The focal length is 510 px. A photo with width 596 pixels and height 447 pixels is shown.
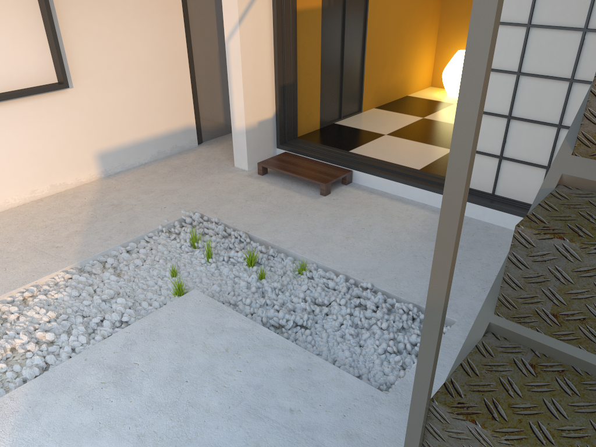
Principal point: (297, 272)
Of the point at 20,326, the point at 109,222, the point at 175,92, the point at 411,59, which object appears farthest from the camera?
the point at 411,59

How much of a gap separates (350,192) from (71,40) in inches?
89.9

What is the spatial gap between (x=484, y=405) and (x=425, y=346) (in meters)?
0.15

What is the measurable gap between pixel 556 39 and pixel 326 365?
226cm

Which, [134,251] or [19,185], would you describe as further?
[19,185]

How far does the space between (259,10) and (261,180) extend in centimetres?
125

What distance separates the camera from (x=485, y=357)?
911mm

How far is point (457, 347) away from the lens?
7.59 feet

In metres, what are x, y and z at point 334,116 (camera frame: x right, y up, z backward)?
(0.36, 1.52, -5.02)

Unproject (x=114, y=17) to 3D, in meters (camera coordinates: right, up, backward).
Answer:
(-1.37, 1.90, -3.83)

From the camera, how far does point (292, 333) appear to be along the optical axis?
254 cm

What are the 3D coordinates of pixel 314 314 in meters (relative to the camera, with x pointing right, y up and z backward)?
(0.08, -0.22, -2.67)

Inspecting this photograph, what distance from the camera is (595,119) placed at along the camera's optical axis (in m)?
0.96

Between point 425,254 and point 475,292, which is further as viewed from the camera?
point 425,254

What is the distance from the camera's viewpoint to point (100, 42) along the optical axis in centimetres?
382

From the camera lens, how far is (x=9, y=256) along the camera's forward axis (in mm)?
3145

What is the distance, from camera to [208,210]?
368 cm

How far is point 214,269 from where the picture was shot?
119 inches

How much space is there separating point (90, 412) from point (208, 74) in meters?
3.62

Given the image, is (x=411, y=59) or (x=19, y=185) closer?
(x=19, y=185)

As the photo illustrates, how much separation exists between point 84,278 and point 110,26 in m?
2.07

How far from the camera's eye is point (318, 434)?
191 centimetres

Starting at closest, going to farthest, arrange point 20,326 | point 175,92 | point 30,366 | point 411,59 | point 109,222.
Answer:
1. point 30,366
2. point 20,326
3. point 109,222
4. point 175,92
5. point 411,59
